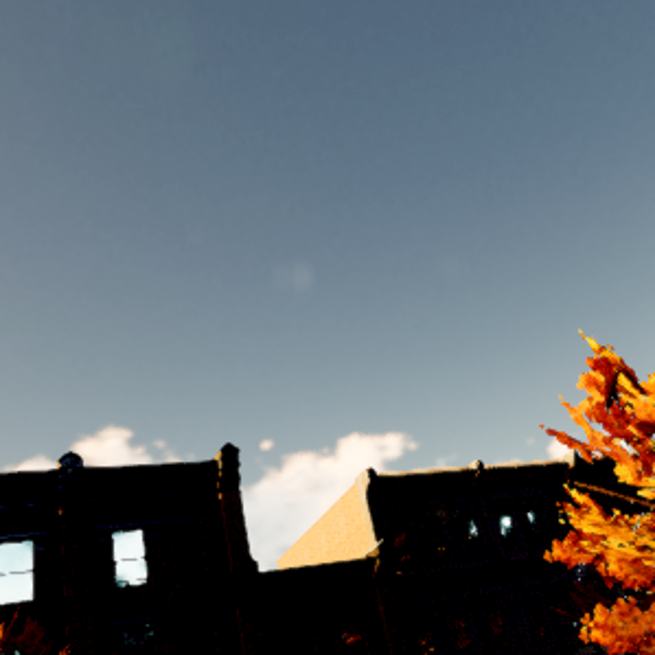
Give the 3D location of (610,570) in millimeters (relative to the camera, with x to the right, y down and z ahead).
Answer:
(4370, 3809, 10088)

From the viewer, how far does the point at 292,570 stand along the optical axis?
74.1 feet

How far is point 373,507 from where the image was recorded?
85.5ft

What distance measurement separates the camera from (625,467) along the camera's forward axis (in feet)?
38.3

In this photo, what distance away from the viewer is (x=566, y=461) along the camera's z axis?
1187 inches

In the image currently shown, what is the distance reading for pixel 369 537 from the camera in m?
25.8

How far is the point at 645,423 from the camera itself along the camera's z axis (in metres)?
9.13

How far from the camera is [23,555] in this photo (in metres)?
21.0

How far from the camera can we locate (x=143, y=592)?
69.9 ft

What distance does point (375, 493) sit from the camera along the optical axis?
26355mm
